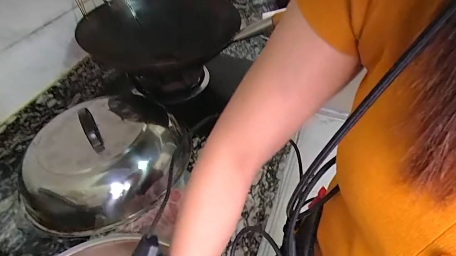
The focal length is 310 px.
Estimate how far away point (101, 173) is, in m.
0.545
